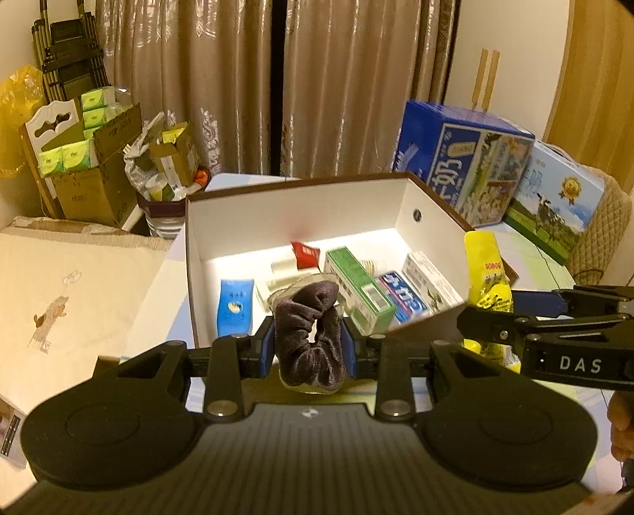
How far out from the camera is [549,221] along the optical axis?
19.06 inches

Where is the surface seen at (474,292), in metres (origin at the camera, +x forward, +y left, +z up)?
(0.159, -0.100, -0.025)

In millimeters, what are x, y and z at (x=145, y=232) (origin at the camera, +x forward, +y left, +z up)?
(1053, 660, 76)

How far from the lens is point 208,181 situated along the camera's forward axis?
1.06 meters

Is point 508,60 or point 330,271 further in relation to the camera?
point 508,60

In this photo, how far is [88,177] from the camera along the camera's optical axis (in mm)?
783

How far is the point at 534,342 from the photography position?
0.09 metres

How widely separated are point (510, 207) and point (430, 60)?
90.2 cm

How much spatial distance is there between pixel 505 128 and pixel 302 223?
39.5cm

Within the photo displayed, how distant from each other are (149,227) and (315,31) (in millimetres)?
1122

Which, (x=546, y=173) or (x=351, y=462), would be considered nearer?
(x=351, y=462)

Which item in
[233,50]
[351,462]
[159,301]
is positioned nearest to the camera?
[351,462]

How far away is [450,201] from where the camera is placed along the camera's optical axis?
470mm

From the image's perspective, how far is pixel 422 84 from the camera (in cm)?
112.2

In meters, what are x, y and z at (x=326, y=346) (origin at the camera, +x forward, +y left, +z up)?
(0.136, -0.008, -0.045)

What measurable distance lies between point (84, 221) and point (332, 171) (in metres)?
1.23

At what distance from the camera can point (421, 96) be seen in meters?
1.16

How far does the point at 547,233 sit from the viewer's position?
1.624 ft

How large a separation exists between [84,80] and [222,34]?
0.85m

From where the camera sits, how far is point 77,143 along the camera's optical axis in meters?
0.69

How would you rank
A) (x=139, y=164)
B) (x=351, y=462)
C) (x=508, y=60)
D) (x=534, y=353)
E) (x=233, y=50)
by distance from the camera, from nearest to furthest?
1. (x=351, y=462)
2. (x=534, y=353)
3. (x=508, y=60)
4. (x=139, y=164)
5. (x=233, y=50)

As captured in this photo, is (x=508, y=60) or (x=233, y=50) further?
(x=233, y=50)

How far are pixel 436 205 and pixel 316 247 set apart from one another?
0.20 metres
